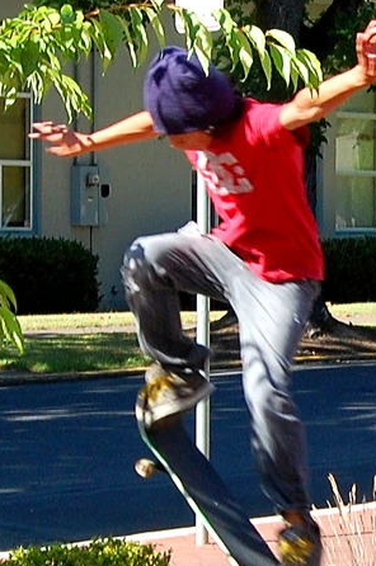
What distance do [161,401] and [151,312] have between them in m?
0.29

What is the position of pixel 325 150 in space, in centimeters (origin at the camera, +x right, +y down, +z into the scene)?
(260, -250, 3057)

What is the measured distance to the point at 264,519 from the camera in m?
9.64

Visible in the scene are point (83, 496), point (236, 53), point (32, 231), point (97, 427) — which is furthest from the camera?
point (32, 231)

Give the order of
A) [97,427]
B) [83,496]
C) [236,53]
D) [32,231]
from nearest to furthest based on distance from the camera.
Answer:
[236,53] → [83,496] → [97,427] → [32,231]

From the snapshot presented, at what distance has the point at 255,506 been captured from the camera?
10346 mm

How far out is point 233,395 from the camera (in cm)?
1576

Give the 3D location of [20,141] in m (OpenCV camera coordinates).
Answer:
(-2.74, -2.32, 26.73)

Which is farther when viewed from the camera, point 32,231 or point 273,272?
point 32,231

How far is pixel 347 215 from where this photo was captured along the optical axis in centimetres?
3125

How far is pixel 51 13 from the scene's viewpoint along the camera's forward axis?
475cm

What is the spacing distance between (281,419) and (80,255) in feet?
68.3

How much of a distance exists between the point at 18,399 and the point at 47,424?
173 cm

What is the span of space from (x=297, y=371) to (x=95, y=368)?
2.38m

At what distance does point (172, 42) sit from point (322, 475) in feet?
49.0

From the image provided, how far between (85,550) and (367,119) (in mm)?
25835

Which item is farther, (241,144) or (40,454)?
(40,454)

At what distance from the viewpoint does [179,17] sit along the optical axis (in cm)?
466

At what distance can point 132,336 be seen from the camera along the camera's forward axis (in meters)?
20.6

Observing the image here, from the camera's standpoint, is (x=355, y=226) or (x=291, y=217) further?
(x=355, y=226)

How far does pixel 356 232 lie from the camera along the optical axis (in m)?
31.1

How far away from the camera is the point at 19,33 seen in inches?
185

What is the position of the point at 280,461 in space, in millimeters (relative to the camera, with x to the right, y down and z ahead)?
(279, 542, 4900)
